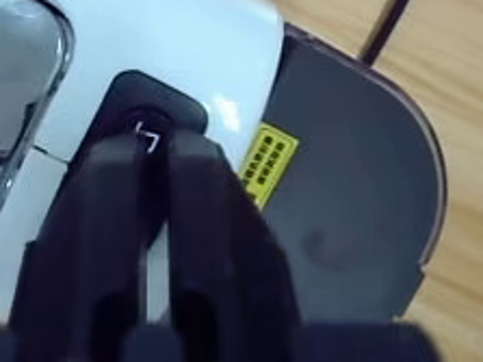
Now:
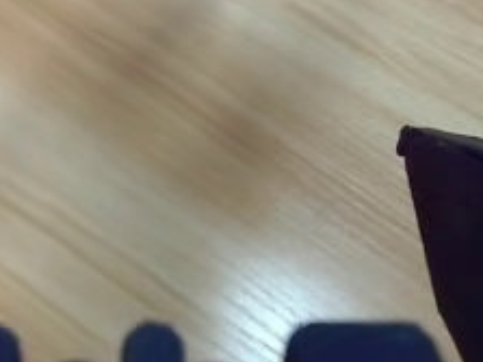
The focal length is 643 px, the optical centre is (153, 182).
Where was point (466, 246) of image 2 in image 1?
on the gripper
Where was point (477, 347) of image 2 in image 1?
on the gripper
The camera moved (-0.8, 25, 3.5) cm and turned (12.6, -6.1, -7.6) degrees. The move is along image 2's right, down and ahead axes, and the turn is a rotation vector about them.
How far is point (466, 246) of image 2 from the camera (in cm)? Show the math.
In image 1: it moves with the camera, so can't triangulate
Depth ≈ 10.3 cm
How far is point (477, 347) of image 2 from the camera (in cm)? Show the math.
In image 1: it moves with the camera, so can't triangulate
Depth ≈ 9.9 cm
